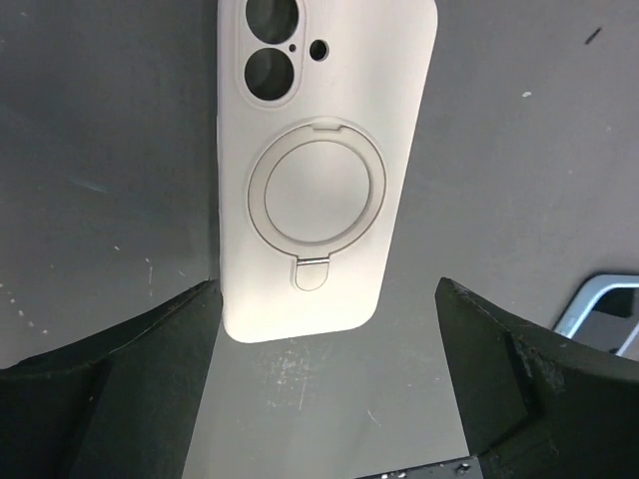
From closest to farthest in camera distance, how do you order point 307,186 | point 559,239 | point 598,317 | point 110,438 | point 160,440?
point 110,438, point 160,440, point 307,186, point 559,239, point 598,317

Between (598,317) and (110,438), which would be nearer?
(110,438)

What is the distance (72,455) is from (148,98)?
10.6 centimetres

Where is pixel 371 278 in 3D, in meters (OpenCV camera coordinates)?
(0.023, 0.019, 0.187)

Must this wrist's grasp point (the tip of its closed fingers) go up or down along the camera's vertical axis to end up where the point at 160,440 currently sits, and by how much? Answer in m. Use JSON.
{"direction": "down", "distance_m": 0.032}

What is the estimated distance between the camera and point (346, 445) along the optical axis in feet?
0.884

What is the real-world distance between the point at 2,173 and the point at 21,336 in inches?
2.77

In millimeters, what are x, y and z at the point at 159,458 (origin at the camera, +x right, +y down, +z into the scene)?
(-42, 55, 97)

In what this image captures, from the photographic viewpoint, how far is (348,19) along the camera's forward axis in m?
0.127

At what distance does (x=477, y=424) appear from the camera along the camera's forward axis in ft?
0.355

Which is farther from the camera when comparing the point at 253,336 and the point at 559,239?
the point at 559,239

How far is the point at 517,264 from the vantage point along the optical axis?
23.2 centimetres

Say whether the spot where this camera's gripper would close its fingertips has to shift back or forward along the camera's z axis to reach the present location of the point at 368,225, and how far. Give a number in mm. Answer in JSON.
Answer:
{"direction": "forward", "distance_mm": 23}

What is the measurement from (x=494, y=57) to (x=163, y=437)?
18.1 cm

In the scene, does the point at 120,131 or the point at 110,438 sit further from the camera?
the point at 120,131

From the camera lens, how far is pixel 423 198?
0.610 ft

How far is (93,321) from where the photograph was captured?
163mm

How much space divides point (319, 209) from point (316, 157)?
0.074 feet

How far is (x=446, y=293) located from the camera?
0.136m

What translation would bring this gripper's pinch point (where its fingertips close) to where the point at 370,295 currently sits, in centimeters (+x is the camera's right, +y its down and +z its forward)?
(2.2, 0.8, 4.3)

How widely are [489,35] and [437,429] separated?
27.0cm

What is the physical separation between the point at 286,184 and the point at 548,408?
109 mm

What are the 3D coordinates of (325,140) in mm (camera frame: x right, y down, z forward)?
(1, -37, 146)

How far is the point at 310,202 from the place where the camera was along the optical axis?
15.7 cm

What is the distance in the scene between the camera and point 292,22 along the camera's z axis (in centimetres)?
12.6

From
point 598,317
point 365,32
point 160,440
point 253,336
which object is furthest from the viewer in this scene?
point 598,317

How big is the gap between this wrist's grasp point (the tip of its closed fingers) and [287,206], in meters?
0.036
